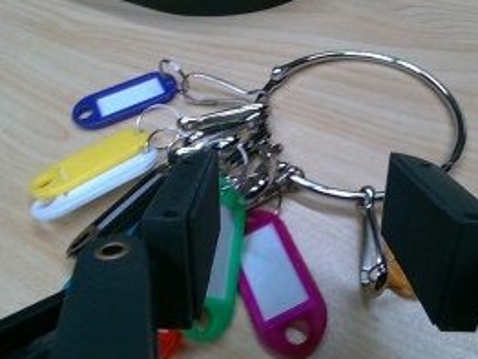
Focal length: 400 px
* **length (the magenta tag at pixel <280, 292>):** 42 mm
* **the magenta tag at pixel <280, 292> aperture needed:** 21 mm
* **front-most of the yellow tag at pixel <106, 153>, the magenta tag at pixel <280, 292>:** the magenta tag
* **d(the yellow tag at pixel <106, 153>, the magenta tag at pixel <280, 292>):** 84 mm
